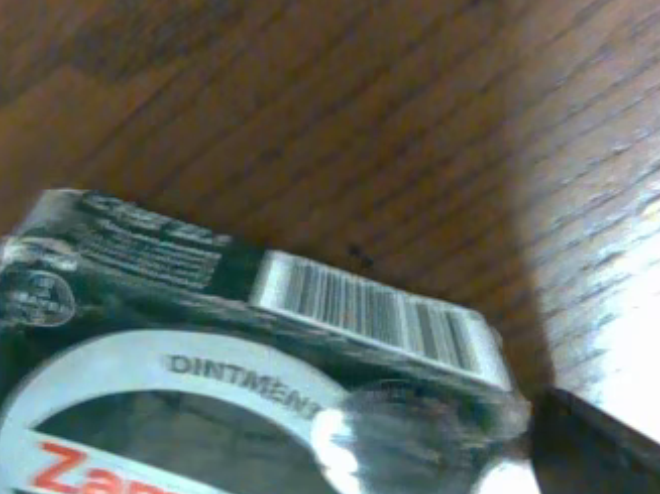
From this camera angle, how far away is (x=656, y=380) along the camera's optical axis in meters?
0.099

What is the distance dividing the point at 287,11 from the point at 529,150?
0.036 metres

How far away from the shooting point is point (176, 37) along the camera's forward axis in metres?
0.085

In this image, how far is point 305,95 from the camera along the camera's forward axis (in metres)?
0.087

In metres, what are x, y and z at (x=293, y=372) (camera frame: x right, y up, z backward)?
(-0.004, -0.014, -0.077)

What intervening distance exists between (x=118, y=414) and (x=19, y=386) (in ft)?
0.043

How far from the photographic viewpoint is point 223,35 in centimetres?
8.5

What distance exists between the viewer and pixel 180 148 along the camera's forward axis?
3.56 inches

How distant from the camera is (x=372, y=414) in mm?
77

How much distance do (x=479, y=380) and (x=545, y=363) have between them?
2.2cm

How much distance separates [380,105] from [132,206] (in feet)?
0.124

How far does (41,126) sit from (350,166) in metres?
0.045

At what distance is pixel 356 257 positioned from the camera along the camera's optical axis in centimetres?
9.5

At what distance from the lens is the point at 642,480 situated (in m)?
0.075

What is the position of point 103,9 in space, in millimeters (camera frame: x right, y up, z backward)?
(-31, 32, -84)

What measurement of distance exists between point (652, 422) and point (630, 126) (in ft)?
0.142

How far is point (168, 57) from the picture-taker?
3.39 inches

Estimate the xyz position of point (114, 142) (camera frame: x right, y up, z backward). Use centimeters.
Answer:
(-3.1, 1.5, -9.0)
